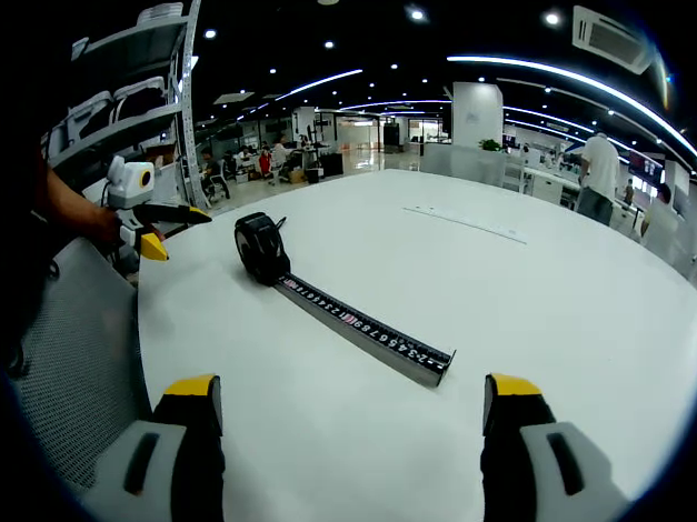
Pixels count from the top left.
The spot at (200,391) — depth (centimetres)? 7.7 cm.
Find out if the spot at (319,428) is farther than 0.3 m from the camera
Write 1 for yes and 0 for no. 0
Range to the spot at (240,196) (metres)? Maybe 3.936 m.
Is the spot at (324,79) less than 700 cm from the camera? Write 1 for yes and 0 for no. 1
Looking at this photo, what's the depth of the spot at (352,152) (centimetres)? 522.9 cm.
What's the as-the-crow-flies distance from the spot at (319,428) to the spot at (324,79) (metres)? ~5.854 m
